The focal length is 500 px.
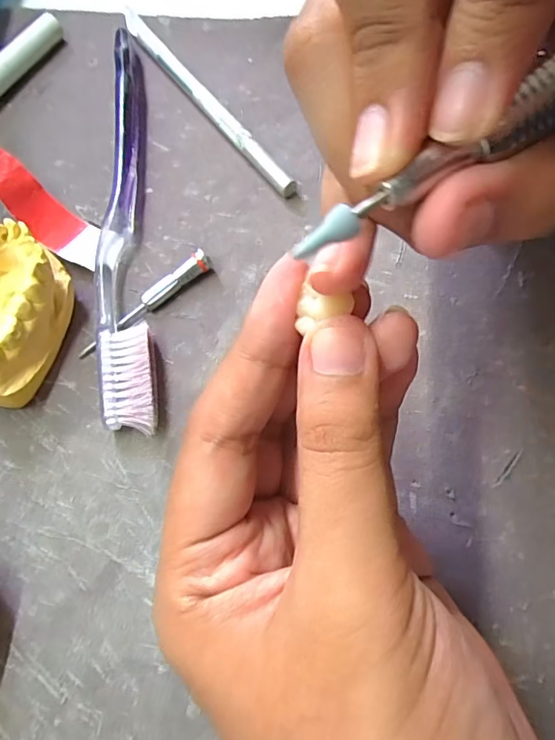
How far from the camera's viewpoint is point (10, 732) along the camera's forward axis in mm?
145

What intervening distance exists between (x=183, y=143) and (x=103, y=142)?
0.036 metres

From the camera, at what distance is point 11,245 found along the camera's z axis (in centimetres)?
17.6

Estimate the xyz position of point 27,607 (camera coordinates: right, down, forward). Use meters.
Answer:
(-0.078, 0.074, 0.157)

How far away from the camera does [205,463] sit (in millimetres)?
108

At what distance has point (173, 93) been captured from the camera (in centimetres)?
23.0

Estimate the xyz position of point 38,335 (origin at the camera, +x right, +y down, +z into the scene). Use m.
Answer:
(-0.083, -0.012, 0.174)

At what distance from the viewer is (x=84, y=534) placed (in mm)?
164

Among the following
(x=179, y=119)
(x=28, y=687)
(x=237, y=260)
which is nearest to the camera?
(x=28, y=687)

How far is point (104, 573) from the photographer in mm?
160

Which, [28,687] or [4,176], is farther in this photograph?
[4,176]

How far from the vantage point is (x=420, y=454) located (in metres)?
0.172

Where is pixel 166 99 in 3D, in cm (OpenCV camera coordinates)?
(-5.1, -12.4, 23.1)

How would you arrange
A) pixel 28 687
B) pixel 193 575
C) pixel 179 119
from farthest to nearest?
pixel 179 119 → pixel 28 687 → pixel 193 575

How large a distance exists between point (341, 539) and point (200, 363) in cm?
10.8

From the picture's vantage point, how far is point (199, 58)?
23.9cm

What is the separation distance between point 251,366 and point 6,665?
126 mm

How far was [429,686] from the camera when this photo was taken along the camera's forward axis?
0.084 m

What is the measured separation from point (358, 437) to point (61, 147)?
200 millimetres

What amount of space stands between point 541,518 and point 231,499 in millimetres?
112

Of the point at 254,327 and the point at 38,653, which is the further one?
the point at 38,653

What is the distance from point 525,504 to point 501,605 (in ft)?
0.107

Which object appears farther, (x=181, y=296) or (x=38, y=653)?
(x=181, y=296)
